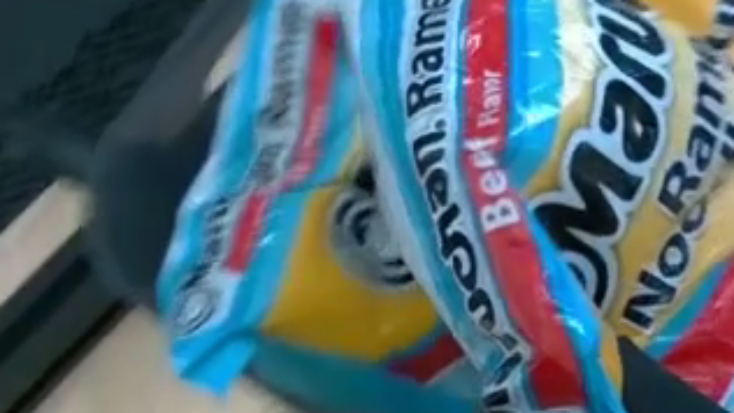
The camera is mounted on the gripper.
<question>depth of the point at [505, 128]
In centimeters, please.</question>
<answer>8.8 cm</answer>
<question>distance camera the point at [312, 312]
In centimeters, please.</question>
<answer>13.2 cm</answer>
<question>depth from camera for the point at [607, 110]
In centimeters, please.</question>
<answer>9.1 cm</answer>
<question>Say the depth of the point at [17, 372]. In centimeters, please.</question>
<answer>23.5 cm</answer>
